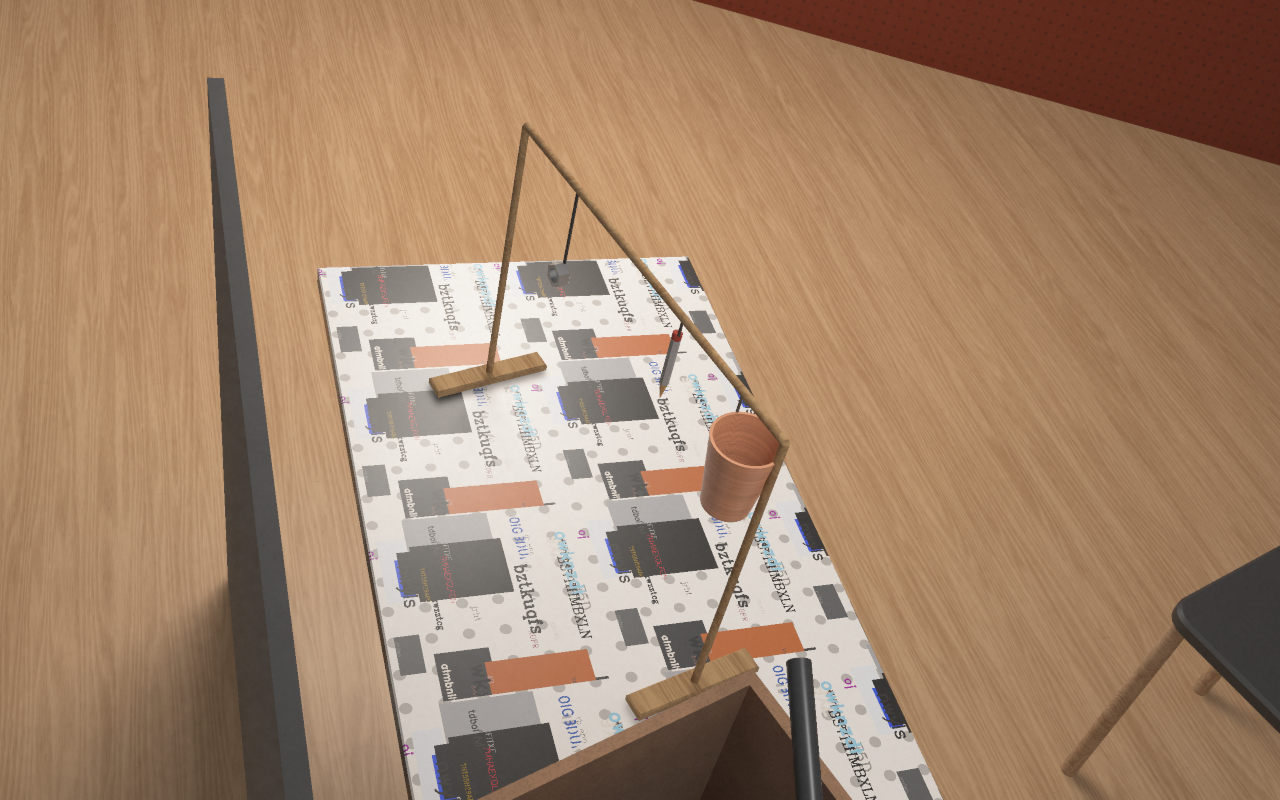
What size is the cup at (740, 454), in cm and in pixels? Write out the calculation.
Actual size ≈ 10.6 cm
Endpoints: (731, 521), (747, 412)
Size in the image = sqrt((747 - 731)^2 + (521 - 412)^2) = 110 px
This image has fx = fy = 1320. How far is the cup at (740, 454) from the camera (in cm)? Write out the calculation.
Depth = focal length * actual size / size in the image = 1320 * 10.6 / 110 = 127.2 cm
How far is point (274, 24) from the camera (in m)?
3.61
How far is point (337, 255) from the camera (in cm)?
296.7
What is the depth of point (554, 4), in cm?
398.3
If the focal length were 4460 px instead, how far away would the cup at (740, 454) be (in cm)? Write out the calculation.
Depth = focal length * actual size / size in the image = 4460 * 10.6 / 110 = 429.8 cm
